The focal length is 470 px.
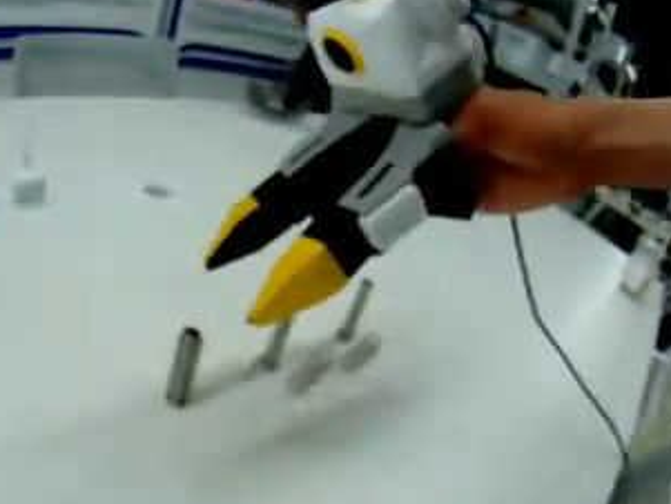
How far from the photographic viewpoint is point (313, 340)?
15.60 inches

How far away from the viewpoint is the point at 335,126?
27.0 cm

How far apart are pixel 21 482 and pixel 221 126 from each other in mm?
881

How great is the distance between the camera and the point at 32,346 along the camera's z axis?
0.27 meters

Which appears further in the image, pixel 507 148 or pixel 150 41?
pixel 150 41

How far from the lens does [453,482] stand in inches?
11.97

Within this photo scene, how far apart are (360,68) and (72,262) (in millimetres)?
303

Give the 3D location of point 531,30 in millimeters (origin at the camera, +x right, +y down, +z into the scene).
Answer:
(1629, -1770, 3255)

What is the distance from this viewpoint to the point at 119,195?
1.711ft

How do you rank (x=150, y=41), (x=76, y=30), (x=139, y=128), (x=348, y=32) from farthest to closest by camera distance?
(x=76, y=30)
(x=150, y=41)
(x=139, y=128)
(x=348, y=32)

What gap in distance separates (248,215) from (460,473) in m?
0.24

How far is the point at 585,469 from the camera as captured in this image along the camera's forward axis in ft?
1.21

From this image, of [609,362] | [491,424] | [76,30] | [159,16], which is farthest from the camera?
[159,16]

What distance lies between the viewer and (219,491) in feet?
0.77

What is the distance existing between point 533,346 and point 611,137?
14.62 inches

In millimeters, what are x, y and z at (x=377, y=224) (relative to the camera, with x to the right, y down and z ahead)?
(20, -13, 217)

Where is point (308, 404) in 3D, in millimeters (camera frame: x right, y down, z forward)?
(-17, 108, 324)

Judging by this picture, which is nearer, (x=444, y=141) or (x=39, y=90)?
(x=444, y=141)

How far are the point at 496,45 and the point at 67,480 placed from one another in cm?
279.7

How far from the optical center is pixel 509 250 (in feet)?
2.87

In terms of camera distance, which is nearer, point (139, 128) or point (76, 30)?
point (139, 128)

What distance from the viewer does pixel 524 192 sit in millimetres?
255

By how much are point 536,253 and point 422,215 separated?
2.688ft
